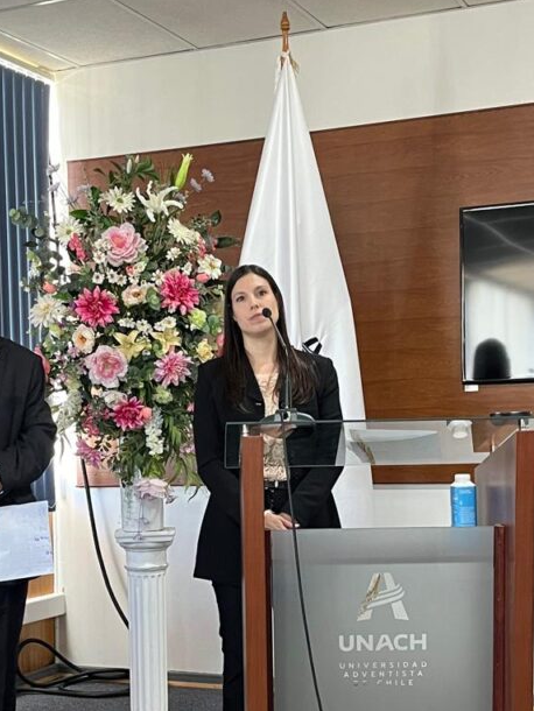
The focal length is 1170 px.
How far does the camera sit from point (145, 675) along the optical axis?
4127mm

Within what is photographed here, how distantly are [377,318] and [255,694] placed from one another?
2929 mm

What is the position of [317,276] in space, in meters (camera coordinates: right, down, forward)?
(0.20, -0.32, 4.78)

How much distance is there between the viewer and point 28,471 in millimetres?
3351

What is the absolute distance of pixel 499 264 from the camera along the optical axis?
16.2 ft

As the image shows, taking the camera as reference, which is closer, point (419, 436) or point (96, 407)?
point (419, 436)

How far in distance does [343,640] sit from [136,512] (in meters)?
1.80

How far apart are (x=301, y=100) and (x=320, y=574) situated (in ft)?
10.8

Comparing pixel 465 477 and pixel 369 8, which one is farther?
pixel 369 8

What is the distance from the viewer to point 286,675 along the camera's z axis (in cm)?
247

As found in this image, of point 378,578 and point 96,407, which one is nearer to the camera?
point 378,578

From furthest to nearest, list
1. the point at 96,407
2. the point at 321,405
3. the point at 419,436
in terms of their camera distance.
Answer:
the point at 96,407 > the point at 321,405 > the point at 419,436

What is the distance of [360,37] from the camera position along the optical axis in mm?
5251

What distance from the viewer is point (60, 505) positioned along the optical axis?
566cm

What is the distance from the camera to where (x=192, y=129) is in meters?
5.56

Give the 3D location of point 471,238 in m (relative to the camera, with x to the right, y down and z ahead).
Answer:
(0.86, -0.49, 5.00)

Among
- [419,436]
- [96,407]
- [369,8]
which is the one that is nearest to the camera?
[419,436]

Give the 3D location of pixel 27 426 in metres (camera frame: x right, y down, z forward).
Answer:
(-0.72, 0.21, 3.49)

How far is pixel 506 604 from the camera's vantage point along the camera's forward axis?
8.11 feet

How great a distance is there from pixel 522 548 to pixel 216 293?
1.87 meters

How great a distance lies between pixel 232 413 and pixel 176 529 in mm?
2303

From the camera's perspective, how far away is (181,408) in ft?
13.2

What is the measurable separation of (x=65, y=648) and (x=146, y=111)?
263cm
